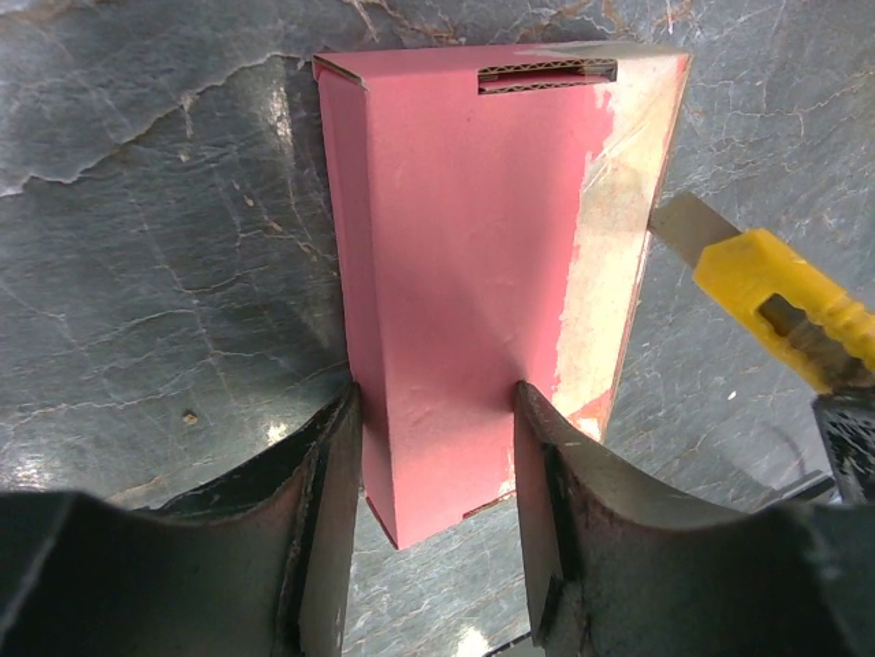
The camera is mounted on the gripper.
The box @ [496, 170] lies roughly 67 millimeters from the fingertips.
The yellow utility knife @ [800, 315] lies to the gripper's right.
